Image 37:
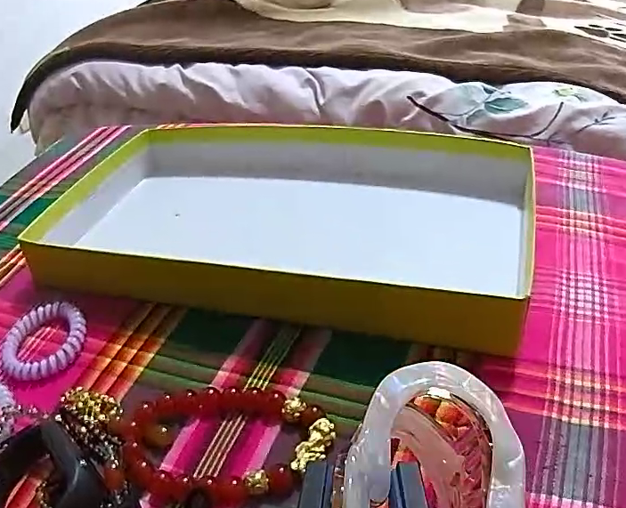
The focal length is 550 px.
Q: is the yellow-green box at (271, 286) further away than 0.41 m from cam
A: no
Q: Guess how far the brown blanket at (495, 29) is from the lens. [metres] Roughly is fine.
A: 0.91
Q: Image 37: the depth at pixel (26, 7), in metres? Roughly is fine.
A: 1.42
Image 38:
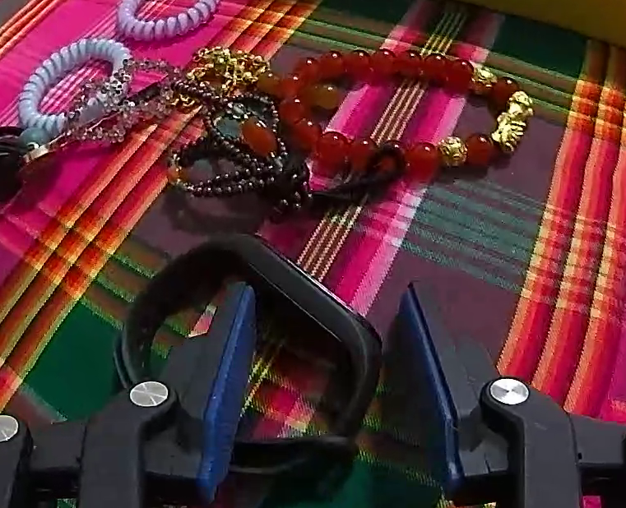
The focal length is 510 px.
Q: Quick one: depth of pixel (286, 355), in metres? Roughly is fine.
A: 0.13
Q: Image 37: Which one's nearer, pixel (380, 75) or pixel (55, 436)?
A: pixel (55, 436)
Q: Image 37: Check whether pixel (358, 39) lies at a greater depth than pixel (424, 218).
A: yes
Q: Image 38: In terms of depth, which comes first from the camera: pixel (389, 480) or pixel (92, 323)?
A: pixel (389, 480)
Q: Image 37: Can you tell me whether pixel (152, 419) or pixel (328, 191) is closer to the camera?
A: pixel (152, 419)
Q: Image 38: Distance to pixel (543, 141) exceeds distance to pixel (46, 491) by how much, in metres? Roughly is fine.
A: 0.08
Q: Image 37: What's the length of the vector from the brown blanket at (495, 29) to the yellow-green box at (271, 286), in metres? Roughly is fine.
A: 0.86
